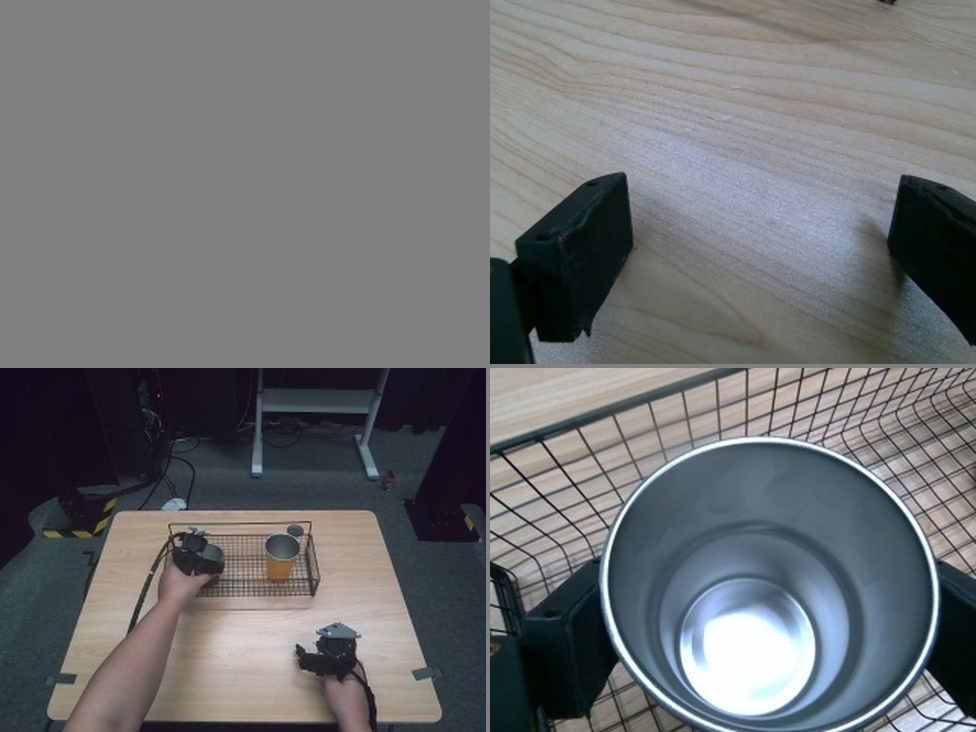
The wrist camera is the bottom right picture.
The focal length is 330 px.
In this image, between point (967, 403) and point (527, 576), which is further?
point (967, 403)

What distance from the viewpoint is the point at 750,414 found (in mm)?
207

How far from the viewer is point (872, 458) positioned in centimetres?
19.5

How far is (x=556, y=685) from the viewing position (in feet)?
0.216

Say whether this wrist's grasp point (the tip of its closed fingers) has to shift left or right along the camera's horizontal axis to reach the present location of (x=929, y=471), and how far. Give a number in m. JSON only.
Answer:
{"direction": "right", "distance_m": 0.105}

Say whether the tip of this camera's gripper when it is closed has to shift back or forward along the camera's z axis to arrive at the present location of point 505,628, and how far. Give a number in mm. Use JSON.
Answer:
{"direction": "forward", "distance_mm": 40}

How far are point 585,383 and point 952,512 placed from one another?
0.783ft

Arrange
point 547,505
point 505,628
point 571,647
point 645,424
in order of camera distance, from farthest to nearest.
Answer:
1. point 645,424
2. point 547,505
3. point 505,628
4. point 571,647

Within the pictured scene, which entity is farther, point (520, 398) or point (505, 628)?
point (520, 398)

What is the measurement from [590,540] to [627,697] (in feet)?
0.269

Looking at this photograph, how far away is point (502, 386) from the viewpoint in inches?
8.35

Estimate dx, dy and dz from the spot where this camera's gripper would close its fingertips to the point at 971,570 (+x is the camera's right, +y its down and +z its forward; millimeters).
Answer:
(114, 4, 58)

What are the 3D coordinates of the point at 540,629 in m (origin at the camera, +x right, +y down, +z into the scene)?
(-0.037, 0.015, 0.062)

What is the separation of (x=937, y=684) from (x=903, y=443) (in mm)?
136

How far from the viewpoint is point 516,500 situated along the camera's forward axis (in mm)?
182

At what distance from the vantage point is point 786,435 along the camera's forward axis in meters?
0.203

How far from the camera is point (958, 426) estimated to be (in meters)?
0.204

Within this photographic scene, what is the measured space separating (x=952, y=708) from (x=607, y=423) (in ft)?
0.783

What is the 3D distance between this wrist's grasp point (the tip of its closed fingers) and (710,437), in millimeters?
118

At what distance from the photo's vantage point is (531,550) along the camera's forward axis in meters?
0.171

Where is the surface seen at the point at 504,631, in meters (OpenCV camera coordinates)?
(-0.109, 0.039, 0.154)

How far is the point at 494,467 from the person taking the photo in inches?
7.46

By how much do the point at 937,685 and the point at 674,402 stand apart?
0.213 metres

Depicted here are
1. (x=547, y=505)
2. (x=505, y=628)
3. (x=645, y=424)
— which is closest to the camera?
(x=505, y=628)

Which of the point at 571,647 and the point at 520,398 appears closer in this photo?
the point at 571,647

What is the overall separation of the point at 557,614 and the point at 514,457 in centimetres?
17.3

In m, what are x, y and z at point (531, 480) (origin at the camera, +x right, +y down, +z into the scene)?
(-0.116, -0.040, 0.187)
